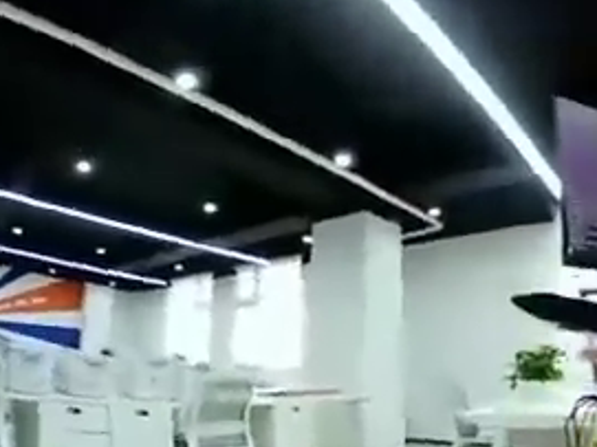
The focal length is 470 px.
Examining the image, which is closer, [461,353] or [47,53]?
[47,53]

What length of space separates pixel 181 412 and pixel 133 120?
2327mm

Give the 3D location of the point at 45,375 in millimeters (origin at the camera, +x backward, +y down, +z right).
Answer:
(-2040, 735, -1325)

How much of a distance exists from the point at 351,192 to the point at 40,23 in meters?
3.343

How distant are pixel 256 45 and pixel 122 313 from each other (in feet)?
19.011

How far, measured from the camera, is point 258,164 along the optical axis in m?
4.278

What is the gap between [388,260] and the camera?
4.977m

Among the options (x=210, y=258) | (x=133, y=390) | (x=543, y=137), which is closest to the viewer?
(x=133, y=390)

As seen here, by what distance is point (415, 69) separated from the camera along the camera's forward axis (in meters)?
2.956

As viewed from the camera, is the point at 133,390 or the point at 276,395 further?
the point at 276,395

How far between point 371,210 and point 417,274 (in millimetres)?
1121

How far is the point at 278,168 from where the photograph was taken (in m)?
4.352

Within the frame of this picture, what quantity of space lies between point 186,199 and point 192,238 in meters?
1.166

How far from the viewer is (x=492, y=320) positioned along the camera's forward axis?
15.662ft

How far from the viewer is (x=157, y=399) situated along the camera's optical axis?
2.486 metres

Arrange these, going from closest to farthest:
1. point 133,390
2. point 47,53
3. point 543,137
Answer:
1. point 133,390
2. point 47,53
3. point 543,137

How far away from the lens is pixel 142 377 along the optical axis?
8.160 feet

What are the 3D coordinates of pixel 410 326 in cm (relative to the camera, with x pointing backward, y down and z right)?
(-536.4, 124.0, 133.1)

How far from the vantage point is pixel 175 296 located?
7.100 m

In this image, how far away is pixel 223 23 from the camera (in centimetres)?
265.9

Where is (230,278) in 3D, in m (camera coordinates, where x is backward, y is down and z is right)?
(-6.685, 0.784, -0.999)

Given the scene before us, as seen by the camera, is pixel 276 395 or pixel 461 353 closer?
pixel 276 395

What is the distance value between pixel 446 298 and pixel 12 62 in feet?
16.452
